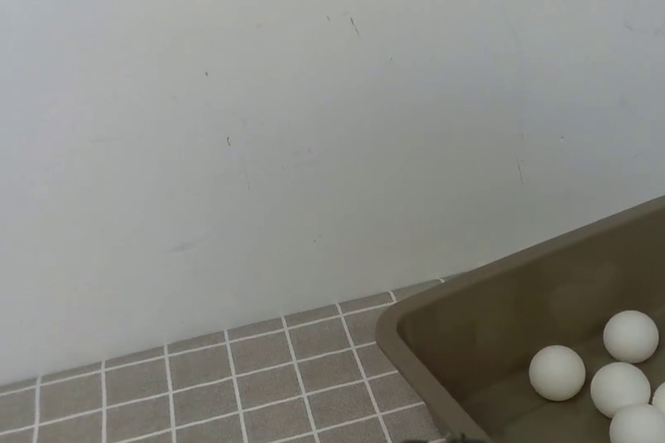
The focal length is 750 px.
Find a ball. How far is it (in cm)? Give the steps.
Pixel: (632, 335)
Endpoints: (603, 336), (658, 336)
Apparent size = 658 - 603 = 55 px
Real size ≈ 4.0 cm
Distance from the camera = focal length · real size / apparent size = 750 · 4.0 / 55 = 54.5 cm
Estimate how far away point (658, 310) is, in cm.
61.7
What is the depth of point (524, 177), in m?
0.637
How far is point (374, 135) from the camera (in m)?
0.557
